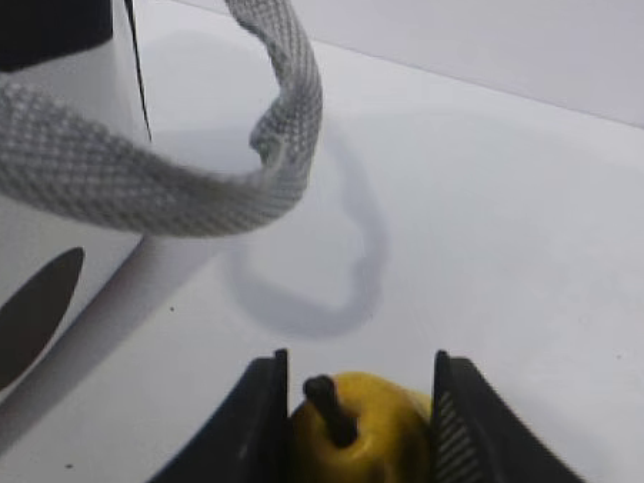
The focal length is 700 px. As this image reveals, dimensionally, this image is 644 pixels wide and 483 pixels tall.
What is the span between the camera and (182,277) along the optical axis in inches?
11.82

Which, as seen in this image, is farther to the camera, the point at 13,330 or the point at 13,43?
the point at 13,330

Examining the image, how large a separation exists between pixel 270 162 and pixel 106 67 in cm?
8.6

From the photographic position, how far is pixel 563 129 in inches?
16.61

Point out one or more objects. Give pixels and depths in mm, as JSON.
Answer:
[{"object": "handle", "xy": [92, 167], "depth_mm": 111}]

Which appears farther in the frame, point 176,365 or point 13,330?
point 176,365

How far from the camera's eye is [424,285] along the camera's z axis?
0.30 metres

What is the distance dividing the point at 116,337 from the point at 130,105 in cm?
9.2

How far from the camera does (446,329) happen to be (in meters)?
0.28

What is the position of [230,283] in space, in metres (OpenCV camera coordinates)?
(-0.038, 0.018, 0.297)

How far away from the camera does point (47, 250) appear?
0.21m

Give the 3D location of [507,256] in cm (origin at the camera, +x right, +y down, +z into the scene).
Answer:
(8.5, 0.7, 31.5)

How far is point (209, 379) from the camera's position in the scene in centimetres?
25.2

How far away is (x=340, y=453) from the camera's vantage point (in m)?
0.11

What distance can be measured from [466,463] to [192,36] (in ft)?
1.64

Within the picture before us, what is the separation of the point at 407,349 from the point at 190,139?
203 mm

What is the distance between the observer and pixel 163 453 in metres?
0.23

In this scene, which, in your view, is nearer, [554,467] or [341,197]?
[554,467]
